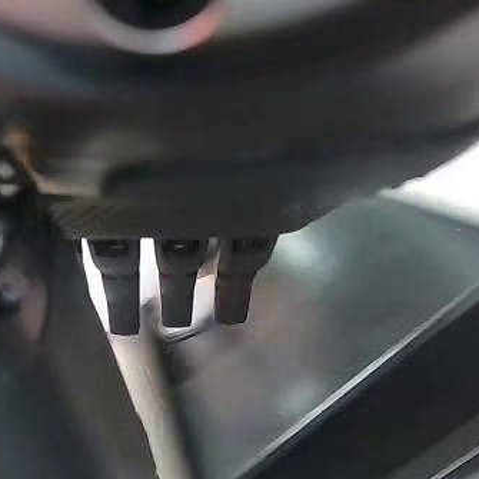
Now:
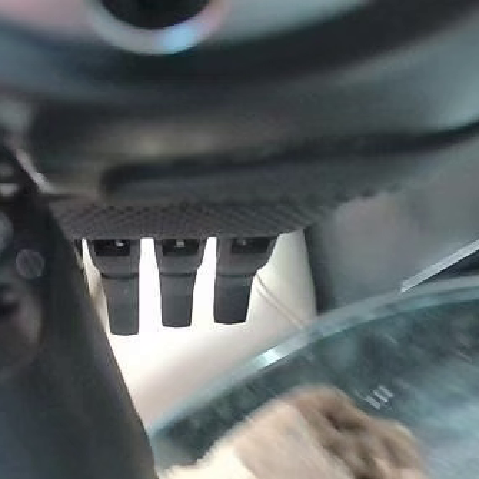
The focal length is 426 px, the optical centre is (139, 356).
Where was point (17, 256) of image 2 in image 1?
on the gripper
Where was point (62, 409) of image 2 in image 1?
on the gripper
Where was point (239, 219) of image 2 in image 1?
on the gripper
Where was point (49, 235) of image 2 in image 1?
on the gripper
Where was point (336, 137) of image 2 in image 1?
on the gripper
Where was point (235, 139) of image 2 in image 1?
on the gripper
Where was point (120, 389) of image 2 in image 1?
on the gripper
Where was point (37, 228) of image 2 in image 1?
on the gripper
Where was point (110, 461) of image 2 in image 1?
on the gripper
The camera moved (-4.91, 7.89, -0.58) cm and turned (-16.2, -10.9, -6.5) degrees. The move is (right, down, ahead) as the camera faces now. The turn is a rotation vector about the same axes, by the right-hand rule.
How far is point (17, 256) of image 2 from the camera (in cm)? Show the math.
Same point in image 1: it moves with the camera, so can't triangulate
Depth by eye ~ 5.0 cm
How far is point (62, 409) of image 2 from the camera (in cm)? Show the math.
Same point in image 1: it moves with the camera, so can't triangulate
Depth by eye ~ 5.7 cm
